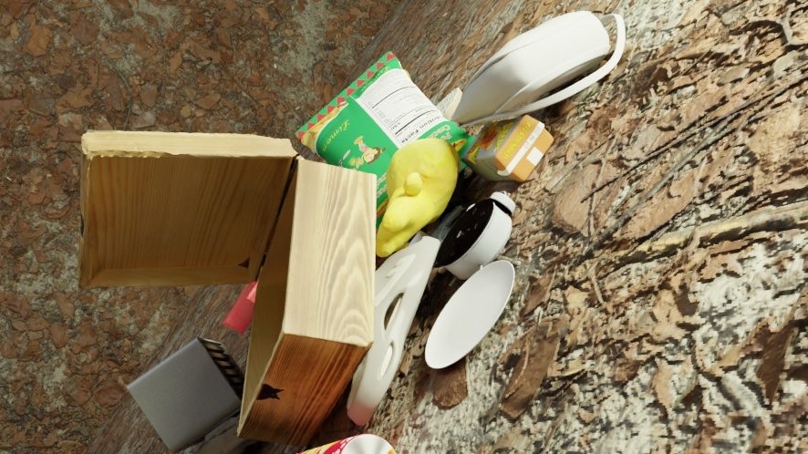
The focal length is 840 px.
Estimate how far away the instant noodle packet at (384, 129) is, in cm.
123.0
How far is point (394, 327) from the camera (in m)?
0.933
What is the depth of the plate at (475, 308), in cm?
86.3
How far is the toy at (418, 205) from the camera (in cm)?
107.8
